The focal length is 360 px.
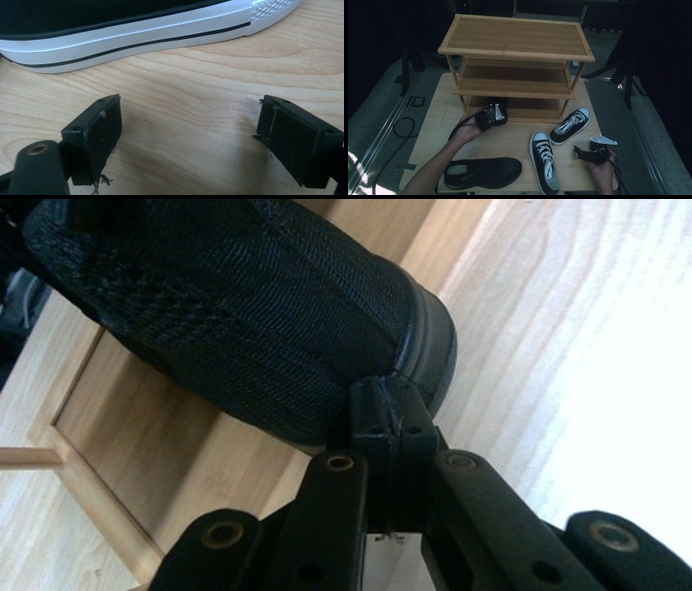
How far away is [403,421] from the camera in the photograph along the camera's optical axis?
8.5cm

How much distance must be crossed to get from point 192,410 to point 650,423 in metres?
0.214

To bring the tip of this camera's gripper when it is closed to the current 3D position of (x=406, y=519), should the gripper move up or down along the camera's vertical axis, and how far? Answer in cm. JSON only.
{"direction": "down", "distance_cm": 2.3}

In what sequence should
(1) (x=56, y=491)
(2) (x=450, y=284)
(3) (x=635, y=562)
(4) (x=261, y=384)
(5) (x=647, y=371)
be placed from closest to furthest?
1. (3) (x=635, y=562)
2. (4) (x=261, y=384)
3. (5) (x=647, y=371)
4. (2) (x=450, y=284)
5. (1) (x=56, y=491)

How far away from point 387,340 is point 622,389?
0.093 m

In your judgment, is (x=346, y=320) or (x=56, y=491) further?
(x=56, y=491)

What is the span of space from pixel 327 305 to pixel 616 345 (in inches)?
4.51

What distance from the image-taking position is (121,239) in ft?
0.225

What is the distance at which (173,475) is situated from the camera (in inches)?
8.03

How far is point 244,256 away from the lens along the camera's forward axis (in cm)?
9.2

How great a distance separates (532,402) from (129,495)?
0.748 feet

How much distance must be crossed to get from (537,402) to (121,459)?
23.8 cm

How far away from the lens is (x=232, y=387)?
0.113 meters

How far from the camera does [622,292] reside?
5.30 inches

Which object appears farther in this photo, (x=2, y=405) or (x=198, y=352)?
(x=2, y=405)

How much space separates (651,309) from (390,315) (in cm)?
10.2

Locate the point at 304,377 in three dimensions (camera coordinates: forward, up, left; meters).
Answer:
(0.095, 0.005, 0.011)

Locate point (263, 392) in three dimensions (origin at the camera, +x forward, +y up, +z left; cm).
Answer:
(11.0, 0.1, 2.6)

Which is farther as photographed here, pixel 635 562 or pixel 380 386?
pixel 380 386

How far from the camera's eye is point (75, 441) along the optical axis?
0.808 feet

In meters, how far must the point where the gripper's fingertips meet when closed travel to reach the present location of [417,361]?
0.024

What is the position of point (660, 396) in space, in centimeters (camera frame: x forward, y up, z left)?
(12.5, 0.0, -11.1)

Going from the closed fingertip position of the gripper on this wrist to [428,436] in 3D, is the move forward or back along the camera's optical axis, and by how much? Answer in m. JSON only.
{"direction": "back", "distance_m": 0.033}

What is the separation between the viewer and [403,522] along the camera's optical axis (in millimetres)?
87

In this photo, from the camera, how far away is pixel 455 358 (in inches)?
5.96

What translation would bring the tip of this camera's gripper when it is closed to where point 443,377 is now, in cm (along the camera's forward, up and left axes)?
(2.7, 1.4, -2.9)

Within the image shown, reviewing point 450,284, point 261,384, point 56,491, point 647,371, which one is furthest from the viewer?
point 56,491
